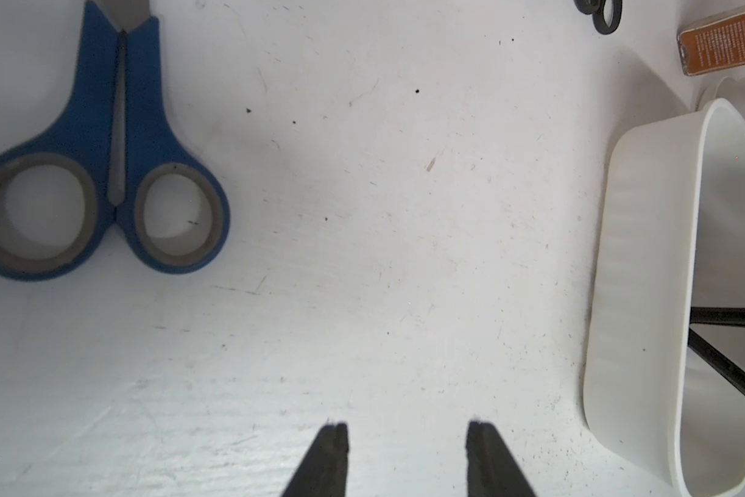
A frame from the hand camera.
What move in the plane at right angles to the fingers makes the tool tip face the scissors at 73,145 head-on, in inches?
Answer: 3.9 inches left / 1.9 inches up
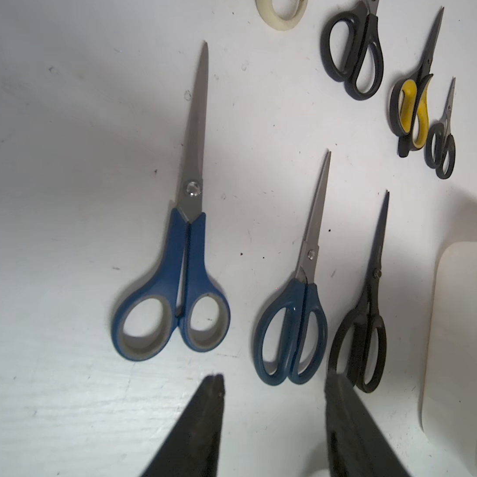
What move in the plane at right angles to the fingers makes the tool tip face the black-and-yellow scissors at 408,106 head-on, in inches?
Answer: 5.1 inches right / 2.0 inches up
